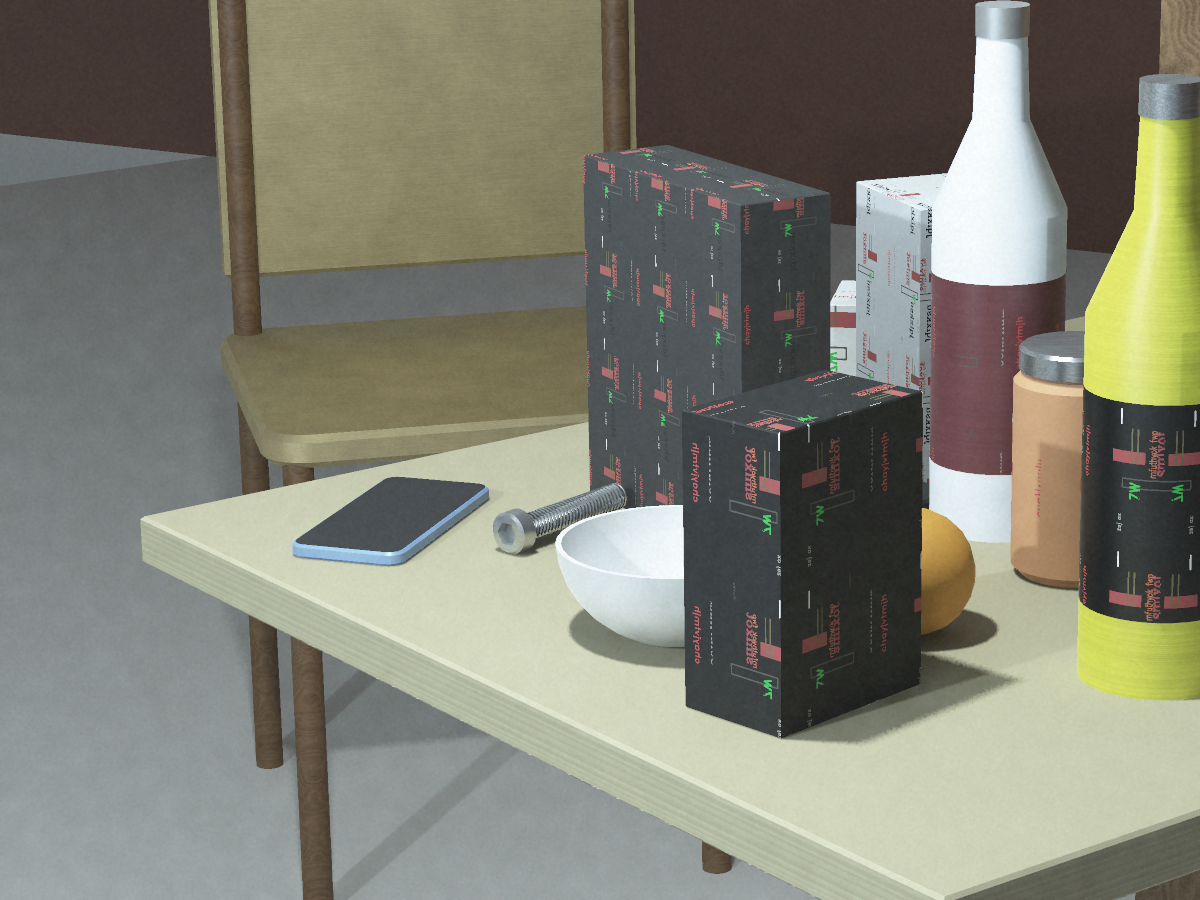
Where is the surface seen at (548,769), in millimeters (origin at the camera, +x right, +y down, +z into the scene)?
(-53, 328, 3283)

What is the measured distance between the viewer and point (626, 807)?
10.435 ft

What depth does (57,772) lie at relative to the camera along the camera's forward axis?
3.301m

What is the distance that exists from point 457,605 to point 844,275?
375.5 cm

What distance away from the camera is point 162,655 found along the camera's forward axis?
3.642 meters

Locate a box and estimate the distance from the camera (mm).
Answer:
(692, 301), 1788 mm

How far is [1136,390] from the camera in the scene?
1531 mm

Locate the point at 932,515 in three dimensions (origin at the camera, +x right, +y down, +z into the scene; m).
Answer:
(0.172, 0.034, 1.656)

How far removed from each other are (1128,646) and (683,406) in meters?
0.348

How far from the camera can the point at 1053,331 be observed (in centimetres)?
179.8

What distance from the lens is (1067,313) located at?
5.141m

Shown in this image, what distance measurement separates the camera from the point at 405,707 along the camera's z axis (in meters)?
3.465

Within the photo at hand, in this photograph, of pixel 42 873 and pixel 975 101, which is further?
pixel 42 873

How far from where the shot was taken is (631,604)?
1.624 meters

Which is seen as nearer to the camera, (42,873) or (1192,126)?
(1192,126)

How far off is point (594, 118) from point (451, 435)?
500 millimetres

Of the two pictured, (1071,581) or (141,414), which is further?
(141,414)

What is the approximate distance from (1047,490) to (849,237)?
4027 mm
